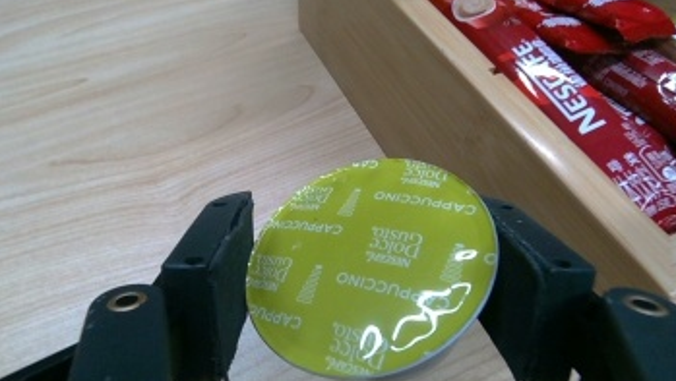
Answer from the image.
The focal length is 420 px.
[request] I want to know how far the yellow-green cappuccino capsule seen at [374, 263] is from the camera. Use cm. Say it as you would aloud.
[reply] Eight centimetres.
[request] How much distance separates the camera from the spot at [374, 347] (cm)? Say it as you would aloud.
[reply] Six centimetres.
[request] Would you say the spot at [562, 178] lies more than 8.2 centimetres from where the camera is?
[reply] Yes.
[request] Guess how far the spot at [396, 227] is from the lens. Use cm. Say it as you would aloud.
[reply] Eight centimetres.
[request] depth of the spot at [636, 155]
Use cm. Say it as you would aloud.
[reply] Twelve centimetres.
